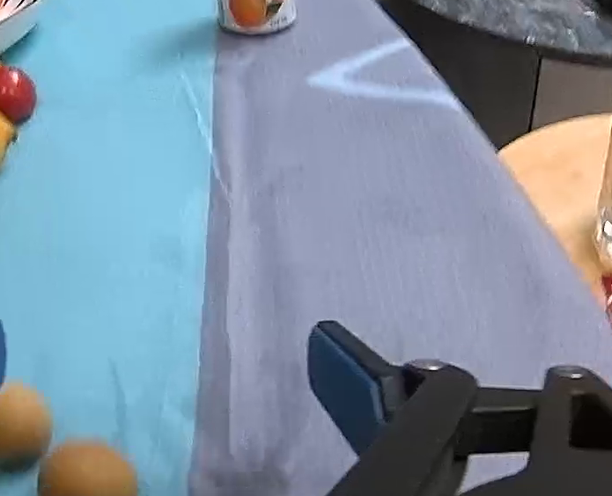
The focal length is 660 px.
Measured from the camera, the spot at pixel <339, 87> is 0.325m away.
The z-distance from the camera to the spot at pixel <610, 149> is 0.362m.
Of the spot at pixel <423, 408> and the spot at pixel <443, 47>, the camera is closer to the spot at pixel <423, 408>.
Comparing the spot at pixel <400, 278> and the spot at pixel <124, 3>, the smaller distance from the camera belongs to the spot at pixel <400, 278>.
Seen from the camera, the spot at pixel <294, 442> lies at a depth of 0.184m.
